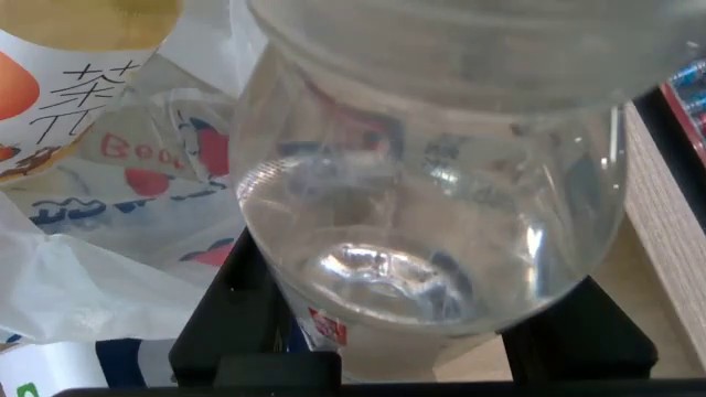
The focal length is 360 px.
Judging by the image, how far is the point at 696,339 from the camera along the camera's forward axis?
212 mm

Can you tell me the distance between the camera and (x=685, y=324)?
214 mm

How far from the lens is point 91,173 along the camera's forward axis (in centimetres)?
20.1

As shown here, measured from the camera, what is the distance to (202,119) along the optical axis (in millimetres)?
282

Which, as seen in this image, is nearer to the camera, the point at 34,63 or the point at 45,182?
the point at 34,63

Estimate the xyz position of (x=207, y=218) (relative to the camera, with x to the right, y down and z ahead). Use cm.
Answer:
(-9.0, 1.3, 22.0)

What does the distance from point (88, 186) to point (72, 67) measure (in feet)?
0.36

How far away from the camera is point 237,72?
0.29 m

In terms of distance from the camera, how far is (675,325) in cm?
22.1

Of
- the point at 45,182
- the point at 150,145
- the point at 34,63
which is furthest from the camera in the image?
the point at 150,145

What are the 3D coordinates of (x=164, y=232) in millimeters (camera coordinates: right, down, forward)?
(-110, 20, 207)

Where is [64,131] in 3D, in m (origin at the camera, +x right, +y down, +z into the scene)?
(-0.118, -0.027, 0.145)

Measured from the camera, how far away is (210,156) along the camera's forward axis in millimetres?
277

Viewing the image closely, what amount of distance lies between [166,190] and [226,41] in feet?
0.43

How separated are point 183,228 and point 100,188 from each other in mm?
50

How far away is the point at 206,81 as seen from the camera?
276 mm

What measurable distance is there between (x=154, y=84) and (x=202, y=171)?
0.07m

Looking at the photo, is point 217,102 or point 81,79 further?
point 217,102

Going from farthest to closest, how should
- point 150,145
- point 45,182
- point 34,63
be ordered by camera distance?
point 150,145 > point 45,182 > point 34,63

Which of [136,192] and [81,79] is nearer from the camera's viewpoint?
[81,79]

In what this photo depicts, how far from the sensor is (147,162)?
23.2 cm

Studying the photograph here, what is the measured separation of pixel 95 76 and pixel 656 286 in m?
0.32

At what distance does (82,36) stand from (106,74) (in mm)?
22
